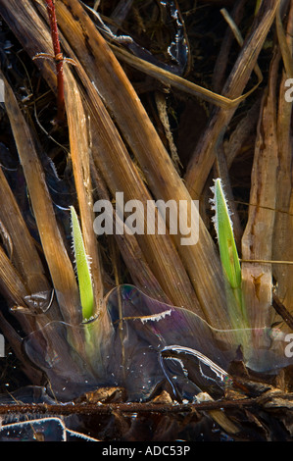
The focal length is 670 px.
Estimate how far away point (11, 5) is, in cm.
38.2
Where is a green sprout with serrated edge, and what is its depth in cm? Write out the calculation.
Position in the image: (228, 253)
Edges: (217, 179), (242, 326)
Size in the image = sqrt((242 - 217)^2 + (326 - 179)^2) = 149 px
Real size ≈ 7.8 cm
Distance = focal length * real size / size in the image = 670 * 7.8 / 149 = 35.1 cm
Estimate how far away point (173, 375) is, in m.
0.34
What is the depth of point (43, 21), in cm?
38.2
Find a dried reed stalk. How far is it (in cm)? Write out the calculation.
Position in the image: (263, 211)
Edges: (257, 346), (274, 55)
Size in the image = sqrt((274 - 257)^2 + (346 - 55)^2) = 291 px
Real size ≈ 16.5 cm
Distance = focal length * real size / size in the image = 670 * 16.5 / 291 = 38.0 cm
